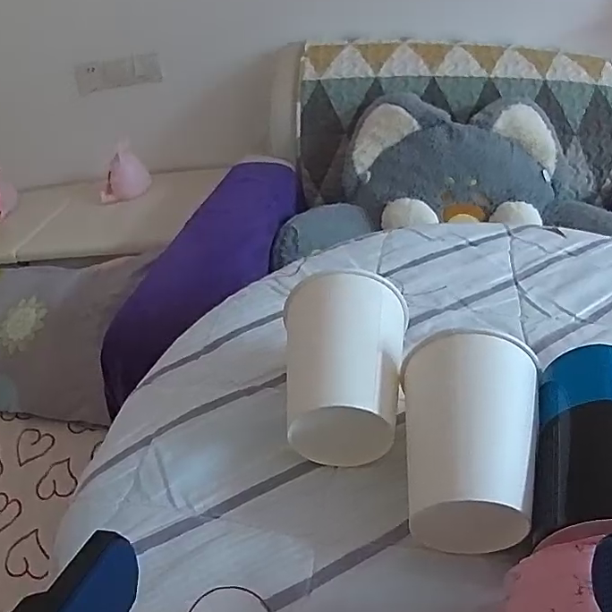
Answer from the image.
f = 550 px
Input: With depth measured from the camera, does `depth(the grey plush toy) > depth(the white paper cup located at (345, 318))` hold?
Output: Yes
Input: If you rotated this photo by 180 degrees, would the grey plush toy be the lower of the two, compared with the white paper cup?
Output: Yes
Input: With +z pointing forward from the camera, does the grey plush toy have the greater z coordinate compared with the white paper cup?
Output: Yes
Input: If the photo is trimmed a little at a time from the top, which of the grey plush toy or the white paper cup gets cut off first?
Output: The grey plush toy
Input: Suppose a toy car drives from the grey plush toy straight to the photo's left side. Does it have to cross the middle of the photo?
Output: Yes
